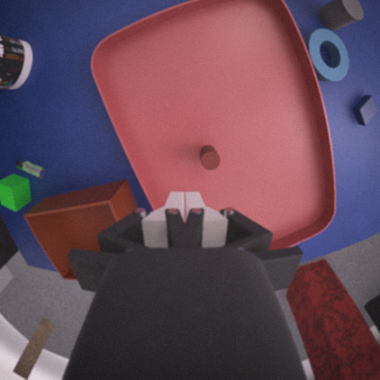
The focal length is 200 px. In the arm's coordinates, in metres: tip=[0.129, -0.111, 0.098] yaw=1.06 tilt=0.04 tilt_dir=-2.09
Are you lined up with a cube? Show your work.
Cube: pixel (14, 192)
Going straight down, the gripper lands at: (187, 162)
Gap right in the picture ≈ -0.233 m
Gap up in the picture ≈ -0.031 m
Picture right, in the arm's axes = (cos(yaw), sin(yaw)) = (cos(1.06), sin(1.06)) = (0.489, 0.872)
Picture up, in the arm's axes = (-sin(yaw), cos(yaw)) = (-0.872, 0.489)
Move = gap right × picture right + gap up × picture up = -0.233 × (0.489, 0.872) + (-0.031) × (-0.872, 0.489) = (-0.087, -0.218) m
Target = tip + move = (0.129, -0.111) + (-0.087, -0.218) = (0.042, -0.329) m
Distance to move = √((-0.087)² + (-0.218)²) = 0.235 m
Lined up (within 0.02 m)? 0.235 ≥ 0.02, so no
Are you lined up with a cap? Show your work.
Cap: pixel (209, 158)
Going straight down, the gripper lands at: (187, 162)
Gap right in the picture ≈ 0.020 m
Gap up in the picture ≈ 0.013 m
Picture right, in the arm's axes = (cos(yaw), sin(yaw)) = (cos(1.06), sin(1.06)) = (0.489, 0.872)
Picture up, in the arm's axes = (-sin(yaw), cos(yaw)) = (-0.872, 0.489)
Move = gap right × picture right + gap up × picture up = 0.020 × (0.489, 0.872) + 0.013 × (-0.872, 0.489) = (-0.002, 0.024) m
Target = tip + move = (0.129, -0.111) + (-0.002, 0.024) = (0.127, -0.087) m
Distance to move = √((-0.002)² + 0.024²) = 0.024 m
Lined up (within 0.02 m)? 0.024 ≥ 0.02, so no
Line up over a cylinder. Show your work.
Cylinder: pixel (337, 15)
Going straight down, the gripper lands at: (187, 162)
Gap right in the picture ≈ 0.168 m
Gap up in the picture ≈ 0.172 m
Picture right, in the arm's axes = (cos(yaw), sin(yaw)) = (cos(1.06), sin(1.06)) = (0.489, 0.872)
Picture up, in the arm's axes = (-sin(yaw), cos(yaw)) = (-0.872, 0.489)
Move = gap right × picture right + gap up × picture up = 0.168 × (0.489, 0.872) + 0.172 × (-0.872, 0.489) = (-0.068, 0.231) m
Target = tip + move = (0.129, -0.111) + (-0.068, 0.231) = (0.061, 0.120) m
Distance to move = √((-0.068)² + 0.231²) = 0.241 m
Already lined up (within 0.02 m)? 0.241 ≥ 0.02, so no
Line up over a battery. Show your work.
Battery: pixel (30, 167)
Going straight down, the gripper lands at: (187, 162)
Gap right in the picture ≈ -0.205 m
Gap up in the picture ≈ -0.003 m
Picture right, in the arm's axes = (cos(yaw), sin(yaw)) = (cos(1.06), sin(1.06)) = (0.489, 0.872)
Picture up, in the arm's axes = (-sin(yaw), cos(yaw)) = (-0.872, 0.489)
Move = gap right × picture right + gap up × picture up = -0.205 × (0.489, 0.872) + (-0.003) × (-0.872, 0.489) = (-0.098, -0.180) m
Target = tip + move = (0.129, -0.111) + (-0.098, -0.180) = (0.031, -0.291) m
Distance to move = √((-0.098)² + (-0.180)²) = 0.205 m
Already lined up (within 0.02 m)? 0.205 ≥ 0.02, so no
